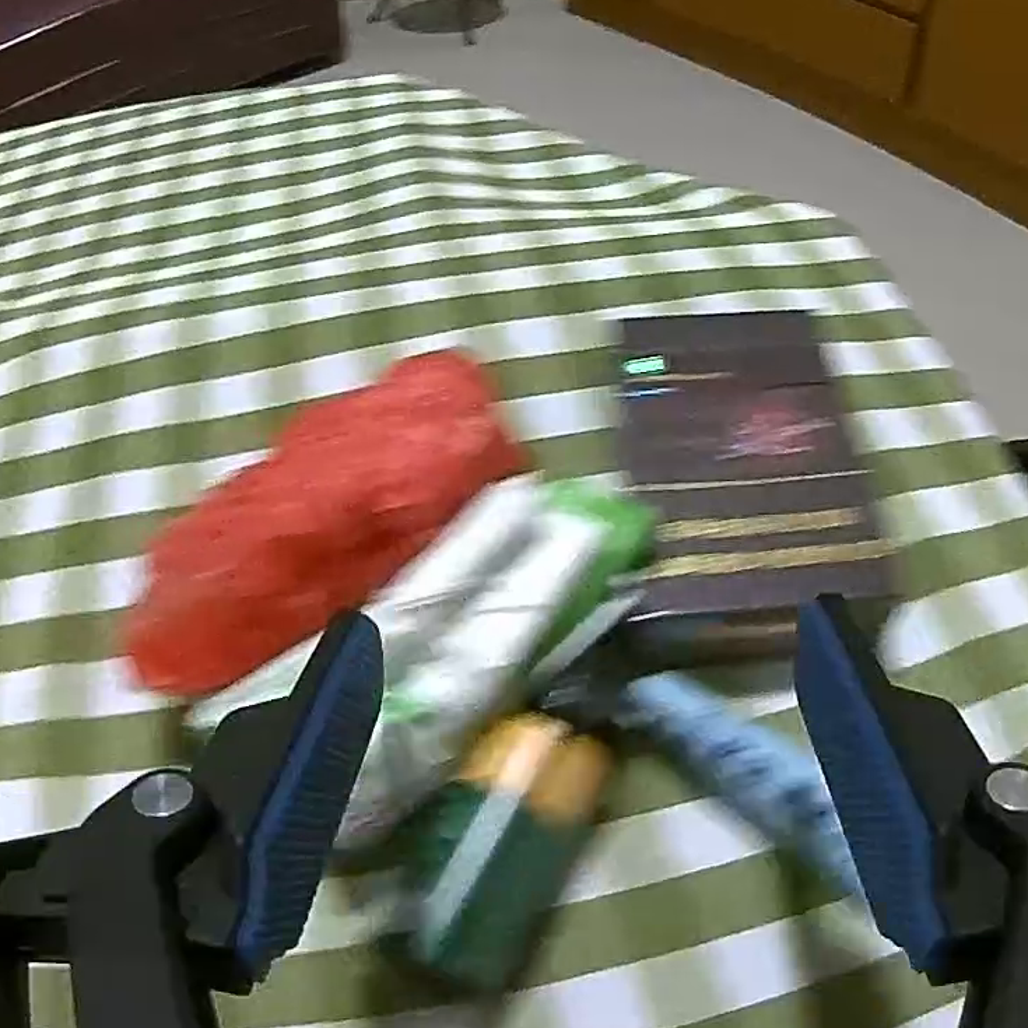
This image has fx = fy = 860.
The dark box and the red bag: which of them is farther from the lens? Looking at the dark box and the red bag, the one further back is the dark box.
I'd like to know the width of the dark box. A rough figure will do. The real-world width of the dark box is close to 2 inches.
